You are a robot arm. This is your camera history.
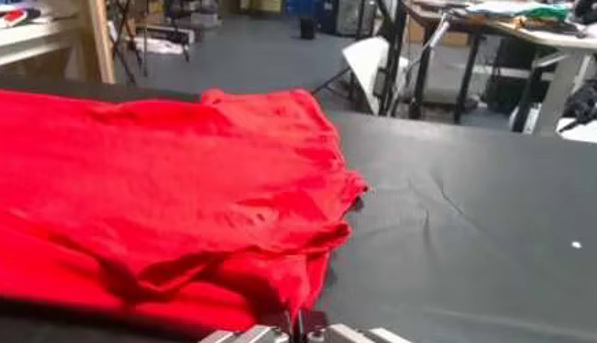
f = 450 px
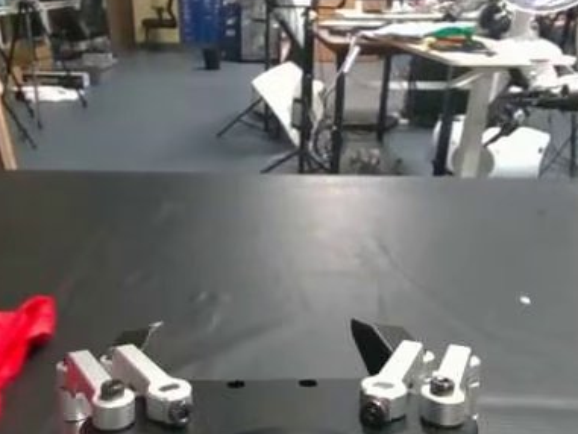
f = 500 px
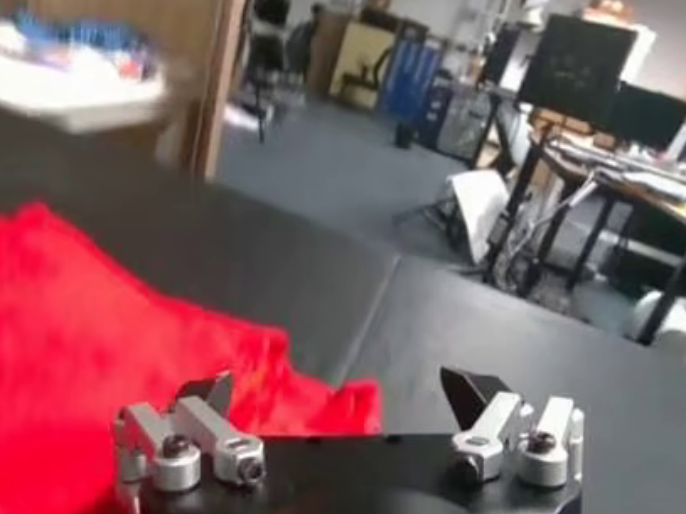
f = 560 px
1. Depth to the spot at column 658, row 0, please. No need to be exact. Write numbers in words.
Six hundred fourteen centimetres.
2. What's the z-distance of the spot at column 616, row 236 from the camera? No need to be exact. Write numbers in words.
Three hundred sixty-nine centimetres.
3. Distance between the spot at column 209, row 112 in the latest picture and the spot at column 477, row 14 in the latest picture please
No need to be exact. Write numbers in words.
Six hundred forty-eight centimetres.
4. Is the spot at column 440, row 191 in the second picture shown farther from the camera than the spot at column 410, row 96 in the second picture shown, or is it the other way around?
The spot at column 410, row 96 in the second picture shown.
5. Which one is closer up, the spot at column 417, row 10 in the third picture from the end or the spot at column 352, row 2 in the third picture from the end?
The spot at column 417, row 10 in the third picture from the end.
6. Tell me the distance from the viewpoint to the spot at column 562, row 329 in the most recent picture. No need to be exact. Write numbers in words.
Fifty-three centimetres.
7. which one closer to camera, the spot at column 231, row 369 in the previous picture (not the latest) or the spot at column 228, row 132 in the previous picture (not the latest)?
The spot at column 231, row 369 in the previous picture (not the latest).
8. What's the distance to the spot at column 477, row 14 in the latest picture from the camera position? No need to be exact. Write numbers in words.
Six hundred seventy centimetres.
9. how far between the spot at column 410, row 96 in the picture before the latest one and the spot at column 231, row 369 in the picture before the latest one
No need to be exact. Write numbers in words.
Three hundred seventy-seven centimetres.
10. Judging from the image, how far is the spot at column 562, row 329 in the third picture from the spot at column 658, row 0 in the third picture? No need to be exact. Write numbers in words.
Seven hundred seven centimetres.
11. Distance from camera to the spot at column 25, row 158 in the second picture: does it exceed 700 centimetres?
No.
